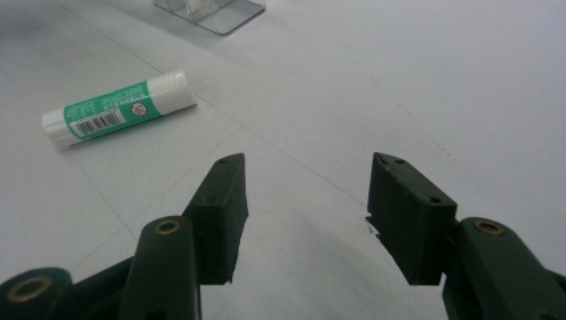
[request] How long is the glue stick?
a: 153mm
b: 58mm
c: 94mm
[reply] c
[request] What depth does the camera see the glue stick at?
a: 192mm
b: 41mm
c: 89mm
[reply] a
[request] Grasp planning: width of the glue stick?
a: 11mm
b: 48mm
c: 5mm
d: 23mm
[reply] d
